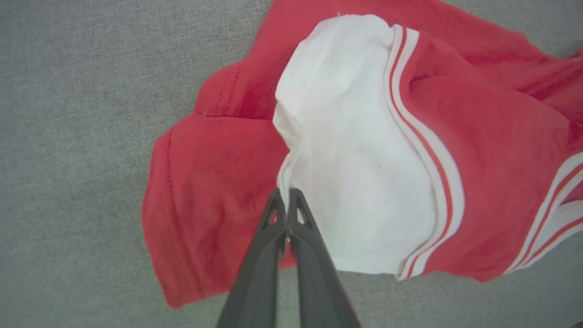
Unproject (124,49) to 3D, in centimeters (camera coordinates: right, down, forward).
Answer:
(-10.5, -6.8, 13.7)

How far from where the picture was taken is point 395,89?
0.406 feet

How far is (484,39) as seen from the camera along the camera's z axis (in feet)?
0.48

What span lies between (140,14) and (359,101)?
14.9cm

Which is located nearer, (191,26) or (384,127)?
(384,127)

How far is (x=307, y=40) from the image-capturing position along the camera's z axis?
4.93 inches

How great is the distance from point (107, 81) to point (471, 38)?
0.24m

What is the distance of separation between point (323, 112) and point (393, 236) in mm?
76

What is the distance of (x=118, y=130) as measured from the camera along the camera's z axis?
13.3 cm

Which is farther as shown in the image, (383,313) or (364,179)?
(383,313)

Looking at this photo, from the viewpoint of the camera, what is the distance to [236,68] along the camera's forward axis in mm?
126

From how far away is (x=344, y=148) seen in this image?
11.7 cm

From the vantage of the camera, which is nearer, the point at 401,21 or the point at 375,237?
the point at 375,237

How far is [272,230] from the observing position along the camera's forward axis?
0.07 metres

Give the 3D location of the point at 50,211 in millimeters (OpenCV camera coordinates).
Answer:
(-144, 32, 127)

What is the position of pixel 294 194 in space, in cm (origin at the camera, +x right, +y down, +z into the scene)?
(0.2, 1.6, 9.5)

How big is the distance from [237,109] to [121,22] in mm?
99

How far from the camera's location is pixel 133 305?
132 millimetres

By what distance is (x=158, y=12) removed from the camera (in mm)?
141

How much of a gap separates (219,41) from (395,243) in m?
0.16

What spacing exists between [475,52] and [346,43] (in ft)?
0.33
